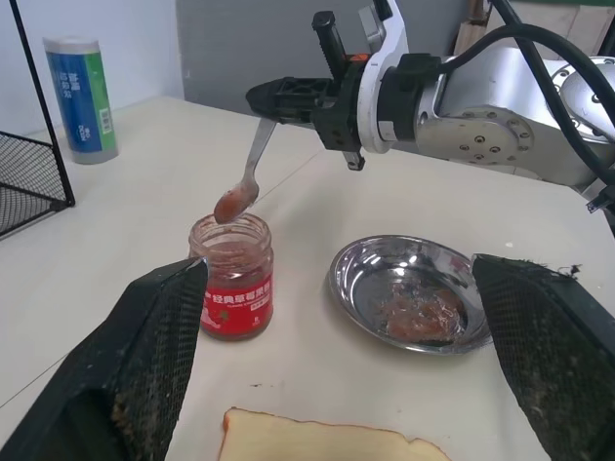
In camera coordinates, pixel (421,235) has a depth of 404 mm.
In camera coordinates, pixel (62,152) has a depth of 509 mm.
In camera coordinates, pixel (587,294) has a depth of 70 mm.
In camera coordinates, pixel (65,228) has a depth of 366 mm.
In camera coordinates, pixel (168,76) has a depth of 783 mm.
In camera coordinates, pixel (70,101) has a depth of 460 mm.
